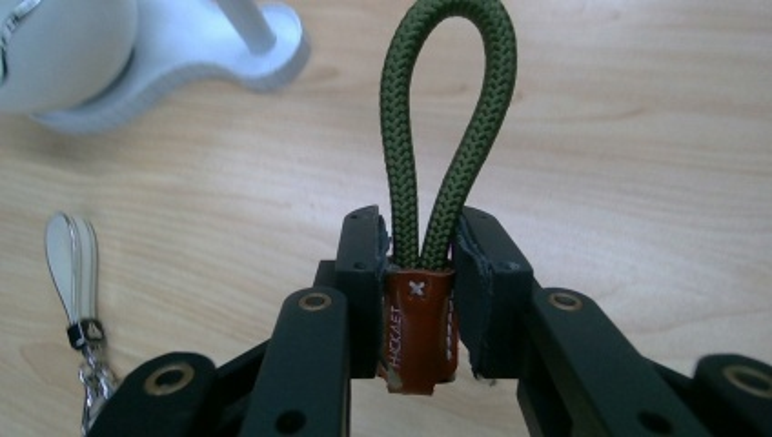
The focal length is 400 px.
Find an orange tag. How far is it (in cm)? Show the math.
Pixel: (419, 363)
Edges: (416, 394), (423, 270)
Apparent size = √((423 - 416)² + (394 - 270)²) = 124 px
Physical size ≈ 3.0 cm
Depth = focal length × physical size / apparent size = 400 × 3.0 / 124 = 9.7 cm
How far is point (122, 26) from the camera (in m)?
0.242
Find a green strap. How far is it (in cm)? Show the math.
Pixel: (414, 33)
Edges: (383, 134), (496, 134)
Apparent size = 496 - 383 = 113 px
Physical size ≈ 2.3 cm
Depth = focal length × physical size / apparent size = 400 × 2.3 / 113 = 8.1 cm
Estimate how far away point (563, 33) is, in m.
0.237
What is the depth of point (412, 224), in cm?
8.8
